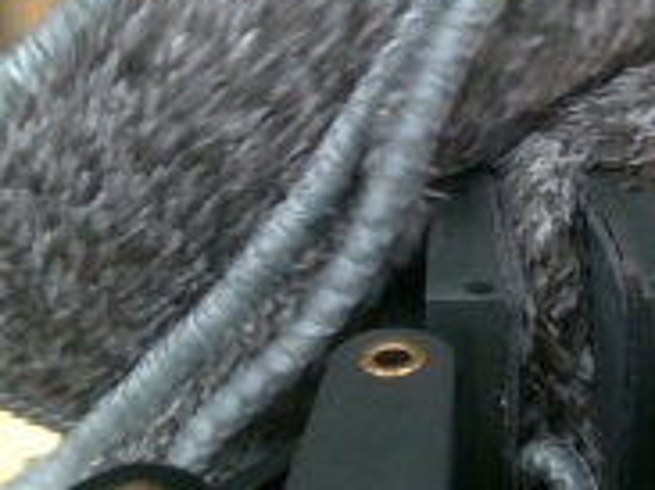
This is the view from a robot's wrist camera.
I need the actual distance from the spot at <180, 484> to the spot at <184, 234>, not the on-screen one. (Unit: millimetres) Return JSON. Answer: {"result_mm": 37}
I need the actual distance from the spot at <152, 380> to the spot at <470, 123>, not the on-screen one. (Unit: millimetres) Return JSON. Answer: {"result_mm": 47}
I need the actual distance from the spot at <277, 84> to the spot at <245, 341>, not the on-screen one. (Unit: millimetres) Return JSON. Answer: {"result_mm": 30}
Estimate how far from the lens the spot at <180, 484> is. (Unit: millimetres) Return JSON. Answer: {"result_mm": 66}
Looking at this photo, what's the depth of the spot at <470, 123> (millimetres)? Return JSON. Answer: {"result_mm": 91}
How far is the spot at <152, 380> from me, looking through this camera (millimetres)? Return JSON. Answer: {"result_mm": 95}
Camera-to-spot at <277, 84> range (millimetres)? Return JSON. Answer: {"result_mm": 89}
